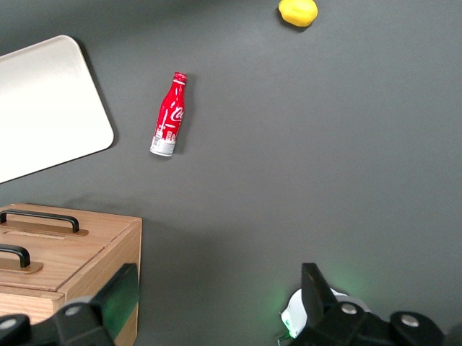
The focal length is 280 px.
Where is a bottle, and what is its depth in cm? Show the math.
Pixel: (172, 107)
Opposite edges: (160, 154), (181, 72)
Span in the image = √((181 − 160)² + (154 − 72)²) = 85 px
Physical span ≈ 18.7 cm
Distance = focal length × physical span ÷ span in the image = 280 × 18.7 ÷ 85 = 61.6 cm
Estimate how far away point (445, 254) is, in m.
0.711
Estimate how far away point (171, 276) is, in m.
0.734
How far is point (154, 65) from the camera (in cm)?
63.1
